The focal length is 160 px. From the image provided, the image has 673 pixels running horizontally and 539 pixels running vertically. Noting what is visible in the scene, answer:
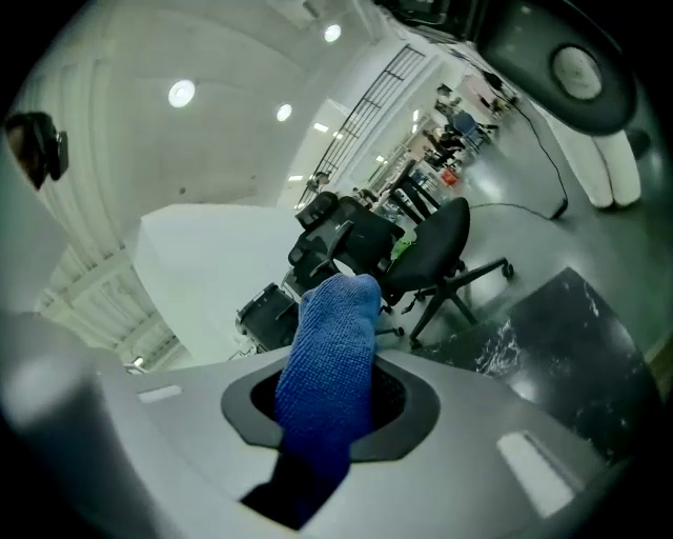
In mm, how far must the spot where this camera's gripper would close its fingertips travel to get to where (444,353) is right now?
118

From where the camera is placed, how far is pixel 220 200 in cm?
468.0

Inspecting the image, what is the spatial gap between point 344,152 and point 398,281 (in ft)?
19.30

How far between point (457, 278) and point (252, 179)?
6.65 metres

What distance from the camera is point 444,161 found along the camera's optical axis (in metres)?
2.79

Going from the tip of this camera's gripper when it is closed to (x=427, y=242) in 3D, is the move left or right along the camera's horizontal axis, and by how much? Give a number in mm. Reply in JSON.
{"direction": "right", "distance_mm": 378}

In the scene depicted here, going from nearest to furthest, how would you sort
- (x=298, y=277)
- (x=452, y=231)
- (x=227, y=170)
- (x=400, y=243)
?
(x=452, y=231) → (x=400, y=243) → (x=298, y=277) → (x=227, y=170)

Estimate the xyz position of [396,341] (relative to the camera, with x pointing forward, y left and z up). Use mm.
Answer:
(983, -415, -501)

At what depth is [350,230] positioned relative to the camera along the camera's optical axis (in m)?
0.50

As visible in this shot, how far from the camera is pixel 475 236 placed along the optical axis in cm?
100.5

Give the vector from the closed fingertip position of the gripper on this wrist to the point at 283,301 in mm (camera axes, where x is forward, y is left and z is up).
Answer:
(1333, 486, -266)

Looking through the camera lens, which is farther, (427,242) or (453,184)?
(453,184)

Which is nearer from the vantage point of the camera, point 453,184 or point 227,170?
point 453,184

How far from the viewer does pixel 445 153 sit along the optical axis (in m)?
2.73

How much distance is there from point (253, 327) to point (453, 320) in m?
1.45

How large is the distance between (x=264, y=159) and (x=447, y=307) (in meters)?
6.54

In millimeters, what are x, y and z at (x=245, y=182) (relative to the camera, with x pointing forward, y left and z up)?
(4963, 3298, 3115)

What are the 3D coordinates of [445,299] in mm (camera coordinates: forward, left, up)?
(730, -574, -166)

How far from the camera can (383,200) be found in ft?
6.16

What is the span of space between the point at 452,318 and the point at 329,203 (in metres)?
1.06

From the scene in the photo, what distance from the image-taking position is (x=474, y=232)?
41.24 inches

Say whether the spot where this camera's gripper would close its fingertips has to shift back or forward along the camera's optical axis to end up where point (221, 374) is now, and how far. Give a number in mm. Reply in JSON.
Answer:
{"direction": "back", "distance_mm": 53}

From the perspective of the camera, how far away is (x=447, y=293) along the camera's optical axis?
0.71 meters

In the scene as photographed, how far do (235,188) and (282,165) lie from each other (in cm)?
201.4

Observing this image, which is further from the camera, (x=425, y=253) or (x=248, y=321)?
(x=248, y=321)

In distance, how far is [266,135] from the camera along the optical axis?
4063 mm

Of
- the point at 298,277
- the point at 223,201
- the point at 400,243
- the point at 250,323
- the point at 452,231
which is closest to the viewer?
the point at 452,231
